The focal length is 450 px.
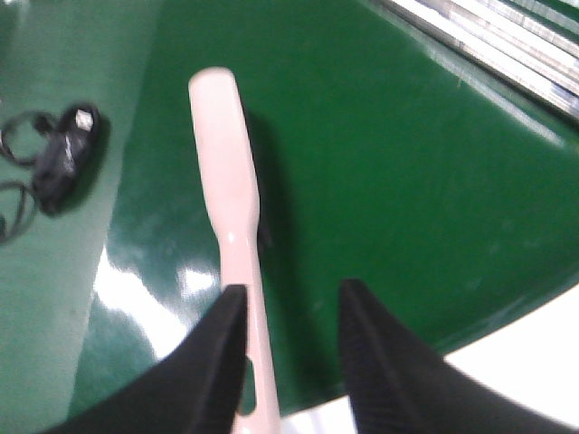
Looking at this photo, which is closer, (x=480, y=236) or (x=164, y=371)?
(x=164, y=371)

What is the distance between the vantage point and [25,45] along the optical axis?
453 mm

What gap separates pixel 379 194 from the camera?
343 mm

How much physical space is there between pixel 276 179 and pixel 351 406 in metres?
0.27

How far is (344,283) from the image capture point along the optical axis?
114 millimetres

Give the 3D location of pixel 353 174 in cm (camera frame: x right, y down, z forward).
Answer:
(5.0, -2.2, 35.3)

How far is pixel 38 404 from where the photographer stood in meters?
0.30

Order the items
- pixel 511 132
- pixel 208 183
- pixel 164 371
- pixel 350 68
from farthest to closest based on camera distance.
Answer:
pixel 350 68 > pixel 511 132 > pixel 208 183 > pixel 164 371

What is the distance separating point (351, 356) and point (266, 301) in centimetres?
22.0

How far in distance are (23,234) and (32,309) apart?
0.212 feet

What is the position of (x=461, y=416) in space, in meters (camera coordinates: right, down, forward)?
(0.023, 0.029, 0.060)

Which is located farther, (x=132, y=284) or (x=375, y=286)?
(x=132, y=284)

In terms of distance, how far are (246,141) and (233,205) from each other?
5.4 cm

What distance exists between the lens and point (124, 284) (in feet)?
1.09

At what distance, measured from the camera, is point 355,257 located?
0.32 m

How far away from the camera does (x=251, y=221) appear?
0.28 m

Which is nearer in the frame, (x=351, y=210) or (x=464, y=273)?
(x=464, y=273)

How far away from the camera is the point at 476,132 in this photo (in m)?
0.36

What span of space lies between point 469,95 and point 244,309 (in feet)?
1.10

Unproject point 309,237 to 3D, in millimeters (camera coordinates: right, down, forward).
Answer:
(15, 27, 332)

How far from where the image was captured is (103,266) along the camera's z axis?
0.34 meters

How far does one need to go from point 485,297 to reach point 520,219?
66 millimetres

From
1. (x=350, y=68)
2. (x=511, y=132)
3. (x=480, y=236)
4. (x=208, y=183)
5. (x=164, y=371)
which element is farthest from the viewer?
(x=350, y=68)
